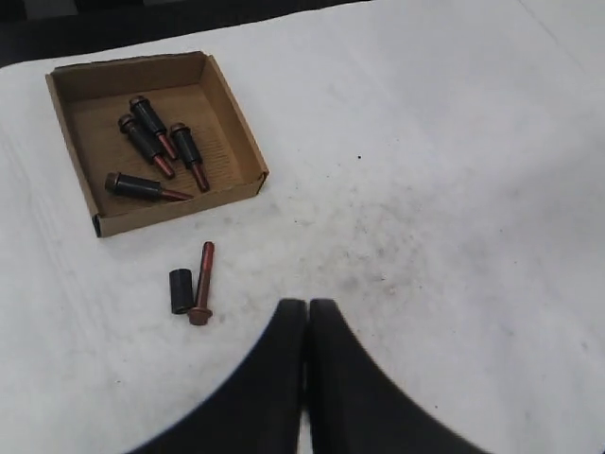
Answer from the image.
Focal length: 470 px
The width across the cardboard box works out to 16 centimeters.
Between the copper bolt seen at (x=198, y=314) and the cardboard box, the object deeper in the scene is the cardboard box.
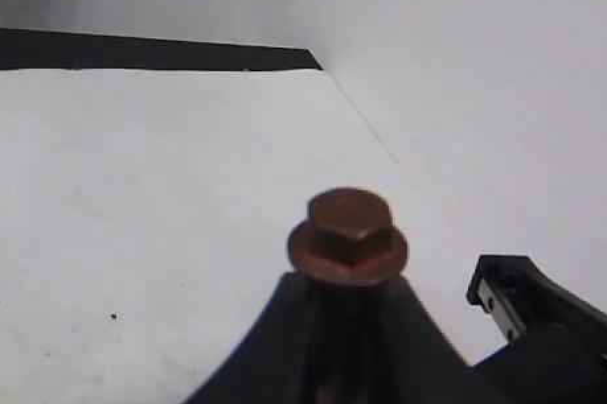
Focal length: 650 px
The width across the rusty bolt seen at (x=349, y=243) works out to 2 centimeters.
